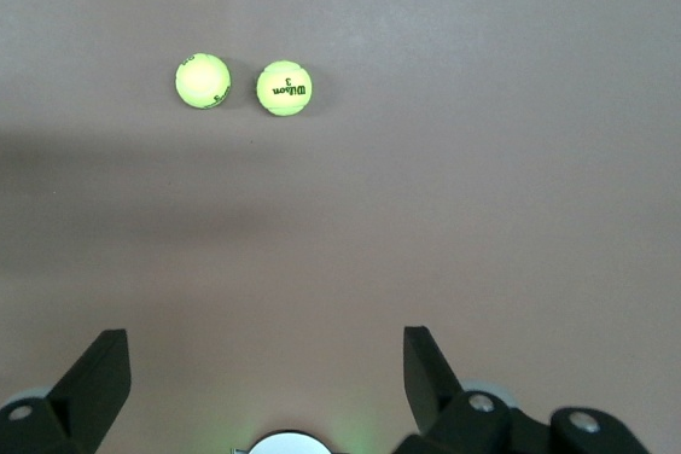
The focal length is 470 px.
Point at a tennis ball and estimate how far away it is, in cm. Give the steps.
Pixel: (285, 86)
Opposite edges: (284, 60), (284, 115)
Apparent size = 115 - 60 = 55 px
Physical size: about 6.6 cm
Depth = focal length * physical size / apparent size = 470 * 6.6 / 55 = 56.4 cm
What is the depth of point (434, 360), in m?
0.125
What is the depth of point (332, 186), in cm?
64.3
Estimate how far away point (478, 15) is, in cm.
59.7
